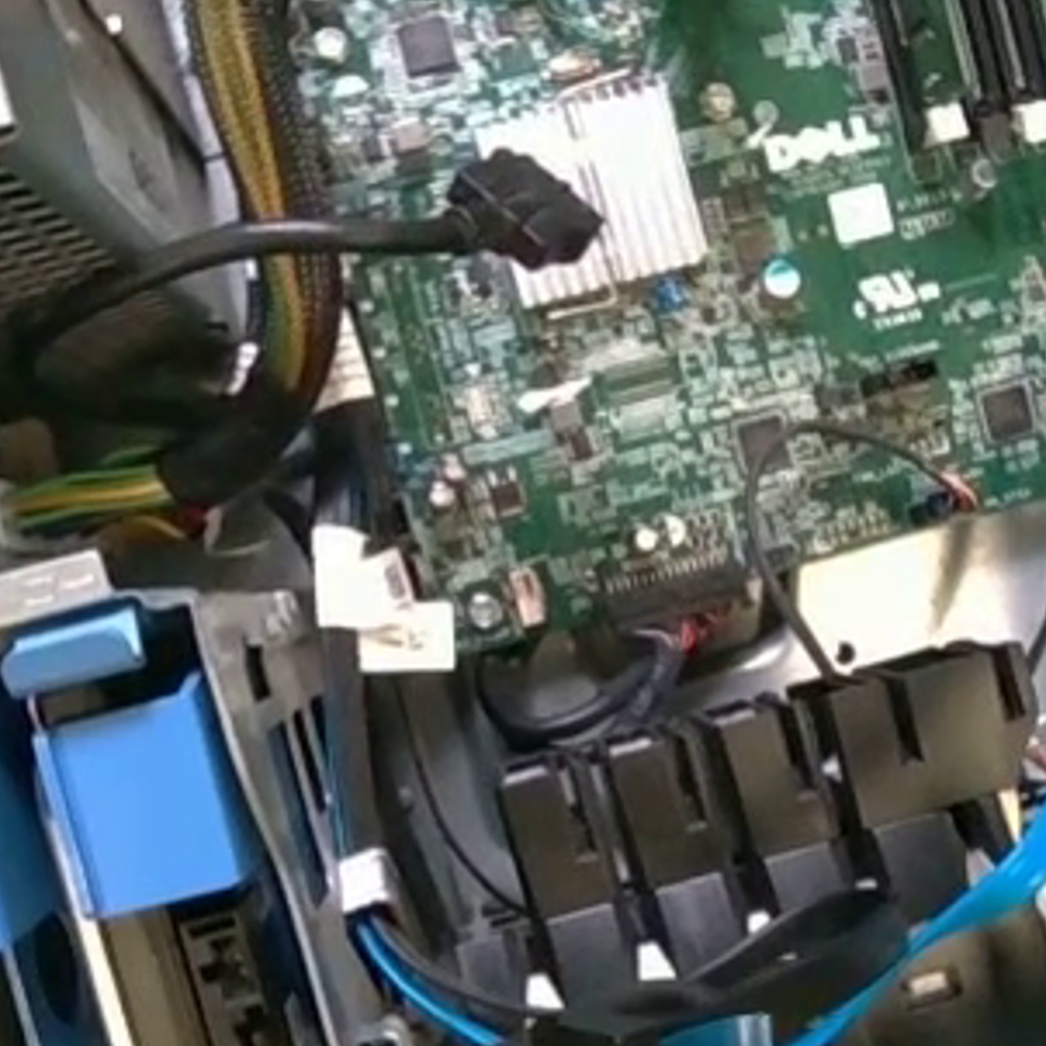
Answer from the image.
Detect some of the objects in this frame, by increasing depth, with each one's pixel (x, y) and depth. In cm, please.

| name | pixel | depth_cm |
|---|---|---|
| black cable connector | [517, 209] | 24.2 |
| silver heatsink | [618, 147] | 30.5 |
| black cable bundle | [635, 694] | 30.8 |

